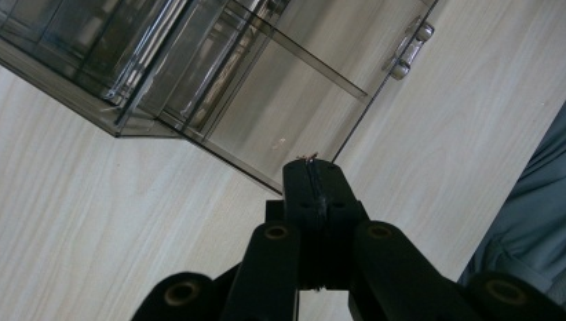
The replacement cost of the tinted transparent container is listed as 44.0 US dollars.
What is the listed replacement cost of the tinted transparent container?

44.0 US dollars

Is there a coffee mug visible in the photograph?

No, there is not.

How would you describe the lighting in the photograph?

Rather dim and muted.

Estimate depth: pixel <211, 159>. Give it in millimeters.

218 mm

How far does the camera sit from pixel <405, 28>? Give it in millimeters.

212 mm

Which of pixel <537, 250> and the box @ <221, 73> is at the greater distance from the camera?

pixel <537, 250>

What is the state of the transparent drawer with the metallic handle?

The drawer is pulled open.

